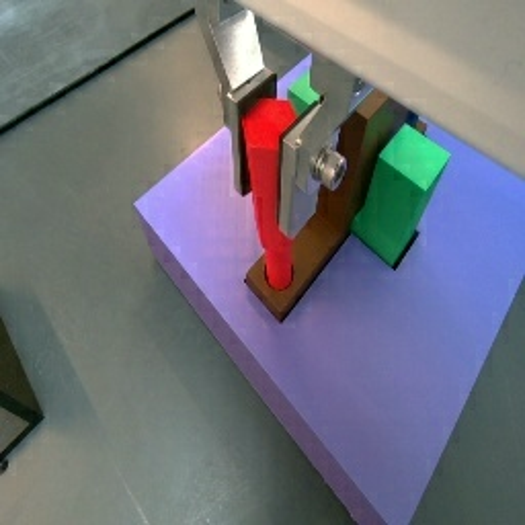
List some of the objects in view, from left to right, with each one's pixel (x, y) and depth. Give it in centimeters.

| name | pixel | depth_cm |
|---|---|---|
| green block | [300, 95] | 20.8 |
| brown wooden stand | [378, 117] | 16.6 |
| green block | [411, 167] | 17.8 |

